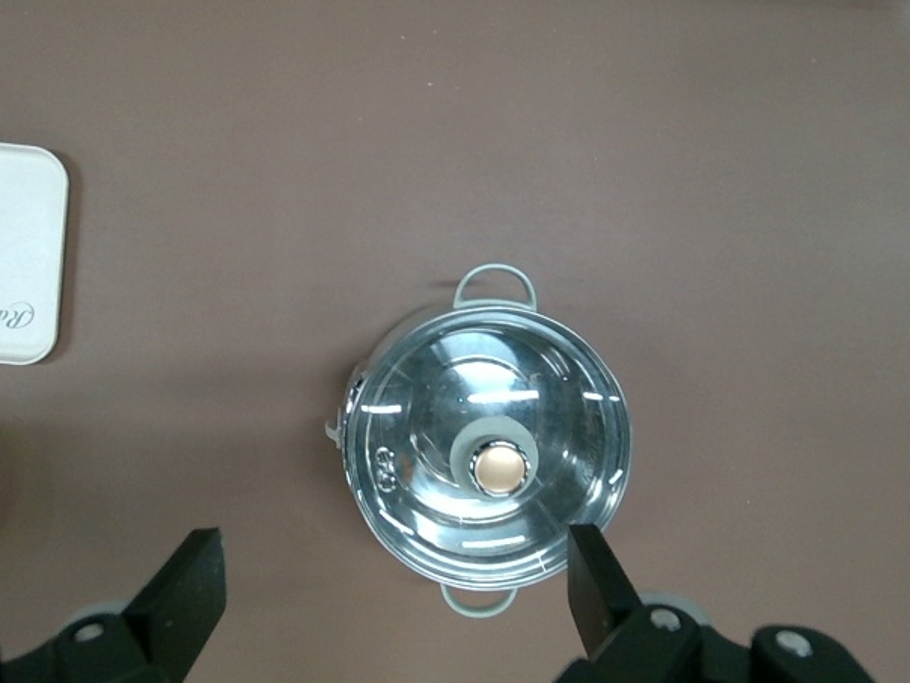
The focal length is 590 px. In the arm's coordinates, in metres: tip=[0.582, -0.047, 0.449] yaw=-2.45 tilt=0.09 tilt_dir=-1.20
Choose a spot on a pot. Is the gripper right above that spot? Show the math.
Pot: pixel (482, 433)
Going straight down, the gripper lands at: (407, 375)
Gap right in the image ≈ 0.059 m
Gap up in the image ≈ -0.034 m
Image right, in the arm's axes = (cos(yaw), sin(yaw)) = (cos(-2.45), sin(-2.45)) = (-0.770, -0.638)
Image up, in the arm's axes = (-sin(yaw), cos(yaw)) = (0.638, -0.770)
Move = gap right × image right + gap up × image up = 0.059 × (-0.770, -0.638) + (-0.034) × (0.638, -0.770) = (-0.067, -0.011) m
New position = tip + move = (0.582, -0.047) + (-0.067, -0.011) = (0.515, -0.058) m
Length of the move = √((-0.067)² + (-0.011)²) = 0.068 m
Lined up (within 0.02 m)? 0.068 ≥ 0.02, so no
